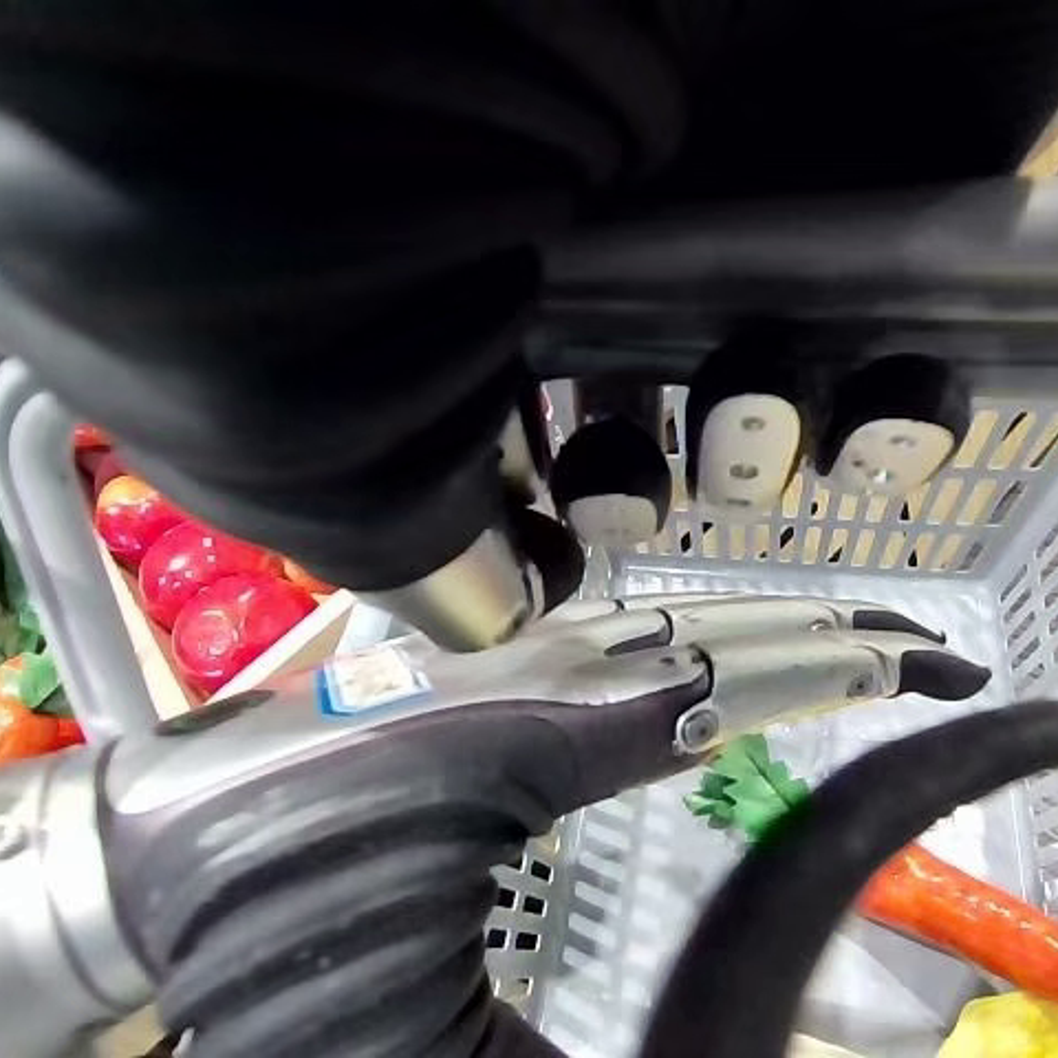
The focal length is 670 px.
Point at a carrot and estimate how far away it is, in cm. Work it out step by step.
Position in the image: (918, 893)
Edges: (1003, 977), (1037, 910)
Size in pixels = √((1037 − 1003)² + (977 − 910)²) = 75 px
Physical size ≈ 2.9 cm
Depth = focal length × physical size / size in pixels = 670 × 2.9 / 75 = 25.9 cm
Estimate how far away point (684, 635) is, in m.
0.156
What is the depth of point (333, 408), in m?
0.055
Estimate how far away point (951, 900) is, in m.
0.274
